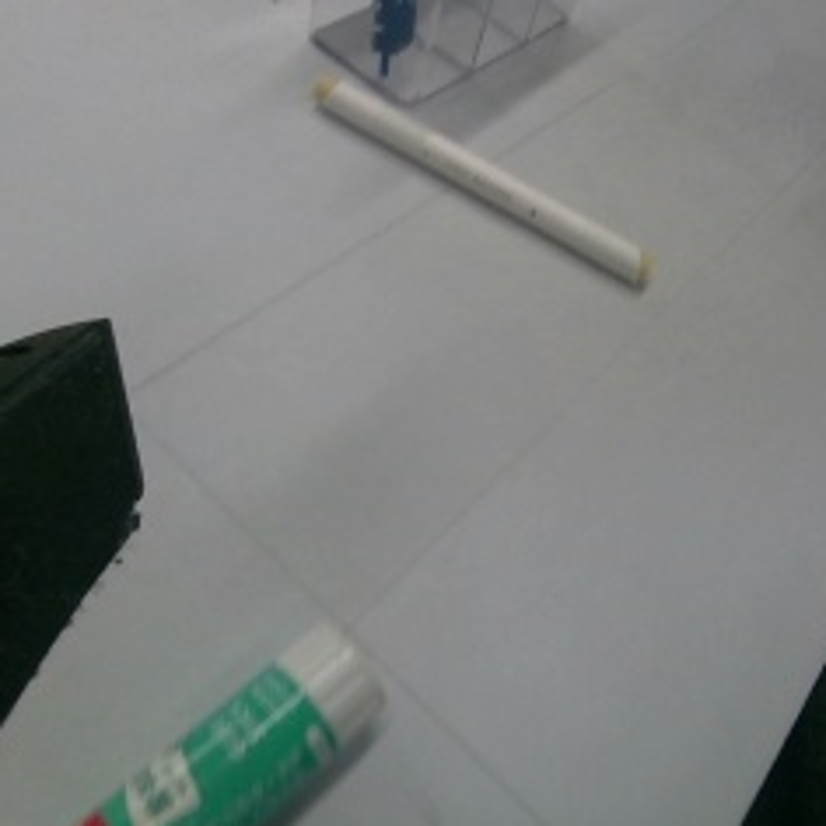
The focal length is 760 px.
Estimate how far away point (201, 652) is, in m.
0.185
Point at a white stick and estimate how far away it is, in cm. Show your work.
Pixel: (341, 96)
Endpoints: (317, 84), (648, 273)
Size in pixels = √((648 - 317)² + (273 - 84)²) = 381 px
Physical size ≈ 14.6 cm
Depth = focal length · physical size / size in pixels = 760 · 14.6 / 381 = 29.1 cm
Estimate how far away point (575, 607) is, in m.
0.214
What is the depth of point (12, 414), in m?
0.067
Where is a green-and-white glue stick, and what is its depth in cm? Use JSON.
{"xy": [218, 785], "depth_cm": 15.1}
